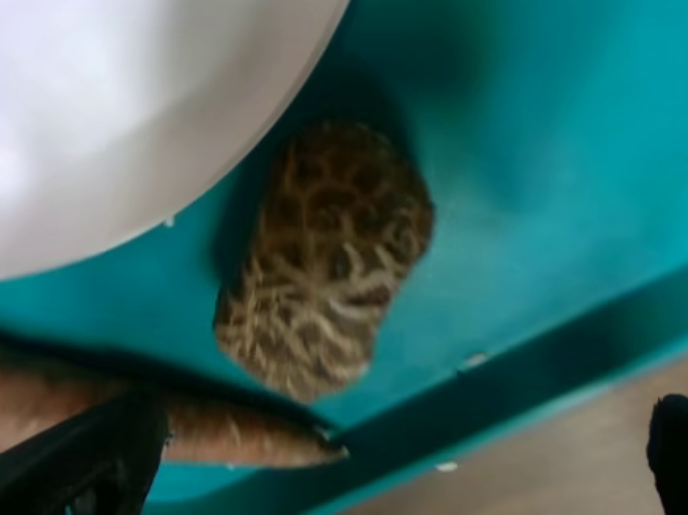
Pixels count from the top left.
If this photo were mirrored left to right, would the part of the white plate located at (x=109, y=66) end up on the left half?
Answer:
no
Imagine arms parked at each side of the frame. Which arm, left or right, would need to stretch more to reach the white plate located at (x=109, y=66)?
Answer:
right
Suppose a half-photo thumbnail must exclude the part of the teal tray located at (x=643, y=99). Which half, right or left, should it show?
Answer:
left
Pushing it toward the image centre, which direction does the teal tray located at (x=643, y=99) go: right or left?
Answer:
left
